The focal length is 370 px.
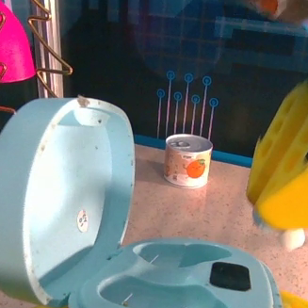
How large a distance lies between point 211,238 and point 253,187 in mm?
301

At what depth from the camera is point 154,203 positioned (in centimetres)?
53.1

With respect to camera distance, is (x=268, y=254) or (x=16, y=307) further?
(x=268, y=254)

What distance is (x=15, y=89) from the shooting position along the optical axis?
2.562ft

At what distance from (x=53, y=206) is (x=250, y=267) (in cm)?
4.6

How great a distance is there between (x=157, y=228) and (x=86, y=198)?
0.389 m

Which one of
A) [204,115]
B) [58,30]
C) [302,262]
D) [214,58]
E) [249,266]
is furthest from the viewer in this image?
[58,30]

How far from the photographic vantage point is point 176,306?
67 millimetres

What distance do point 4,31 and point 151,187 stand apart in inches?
11.99

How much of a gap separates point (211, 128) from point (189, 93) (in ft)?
0.264

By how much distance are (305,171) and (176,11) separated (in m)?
0.606

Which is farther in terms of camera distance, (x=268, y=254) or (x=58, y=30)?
(x=58, y=30)

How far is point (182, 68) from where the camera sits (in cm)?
71.2

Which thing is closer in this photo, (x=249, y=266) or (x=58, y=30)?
(x=249, y=266)

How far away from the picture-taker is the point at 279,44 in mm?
629

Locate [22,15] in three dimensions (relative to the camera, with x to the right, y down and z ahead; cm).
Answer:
(-25.5, -26.8, 74.3)

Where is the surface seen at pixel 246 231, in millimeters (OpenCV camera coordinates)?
(122, 104, 475)

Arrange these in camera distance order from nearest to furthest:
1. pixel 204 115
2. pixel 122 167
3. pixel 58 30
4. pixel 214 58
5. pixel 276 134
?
pixel 122 167 → pixel 276 134 → pixel 214 58 → pixel 204 115 → pixel 58 30

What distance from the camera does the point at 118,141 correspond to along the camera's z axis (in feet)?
0.332

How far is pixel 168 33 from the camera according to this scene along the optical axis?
0.699 meters

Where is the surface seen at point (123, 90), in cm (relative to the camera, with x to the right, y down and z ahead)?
(-6.2, -13.0, 78.0)

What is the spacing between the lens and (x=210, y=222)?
49.3 centimetres

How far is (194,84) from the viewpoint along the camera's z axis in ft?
2.341
